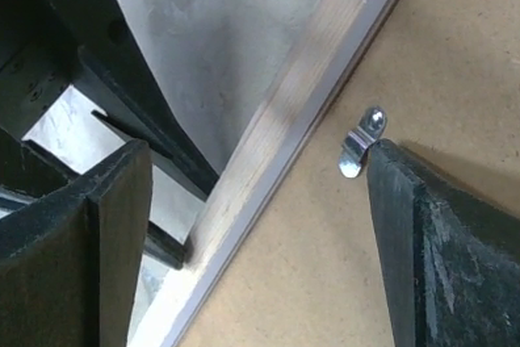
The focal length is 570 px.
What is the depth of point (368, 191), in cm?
15.9
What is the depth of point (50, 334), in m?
0.078
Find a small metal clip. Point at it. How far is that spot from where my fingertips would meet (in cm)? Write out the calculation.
Where the fingertips would meet: pixel (260, 151), depth ≈ 15.0 cm
Small metal clip: pixel (347, 164), depth ≈ 16.0 cm
Ahead = object depth - fingertip depth = 16.0 - 15.0 = 1.0 cm
Right of the fingertips ≈ 2.4 cm
Down from the fingertips ≈ 0.5 cm
Straight-line distance = √(ahead² + right² + down²) = √(1.0² + 2.4² + 0.5²) = 2.6 cm
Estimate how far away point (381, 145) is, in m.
0.140
